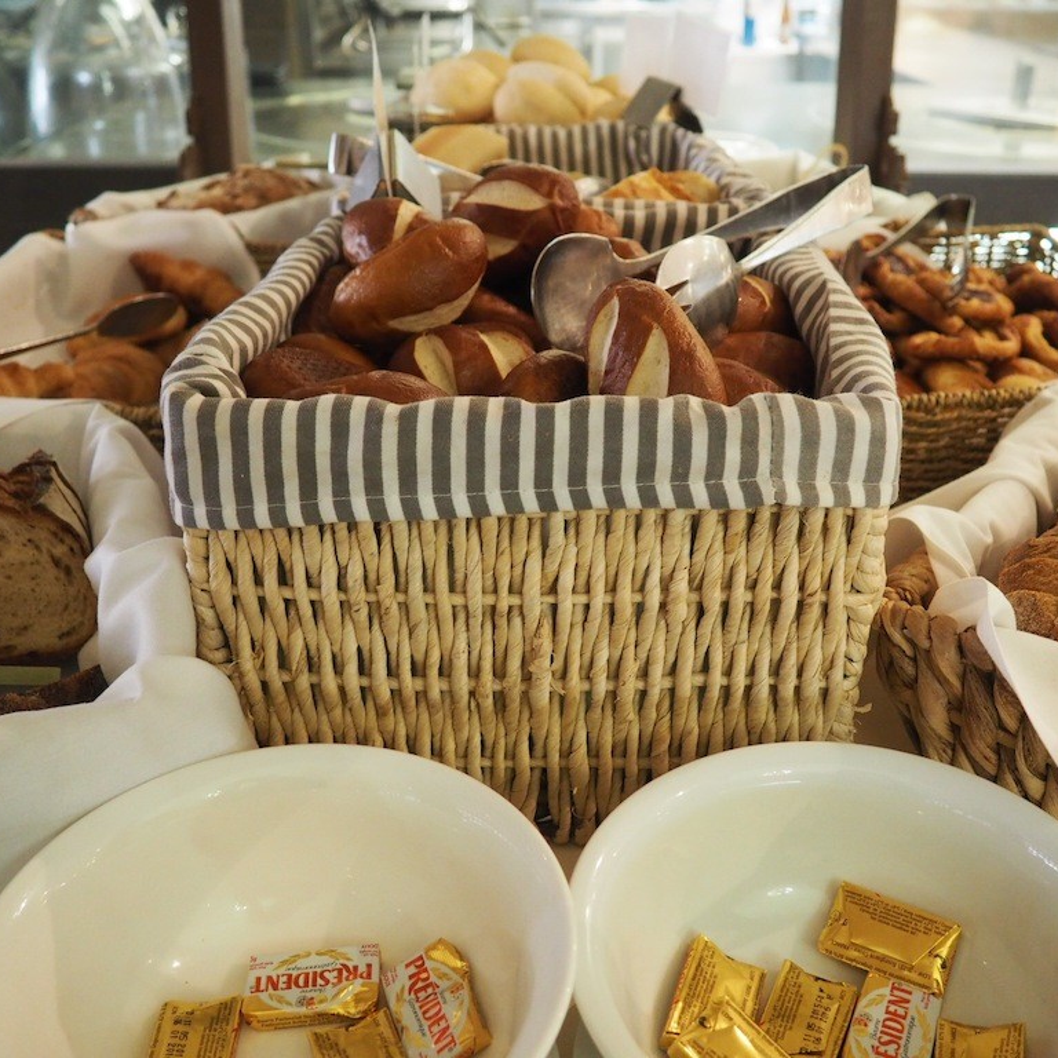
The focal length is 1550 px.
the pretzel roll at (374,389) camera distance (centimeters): 67
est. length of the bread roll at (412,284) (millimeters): 84
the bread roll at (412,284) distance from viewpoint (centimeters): 75
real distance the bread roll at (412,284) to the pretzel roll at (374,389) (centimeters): 10
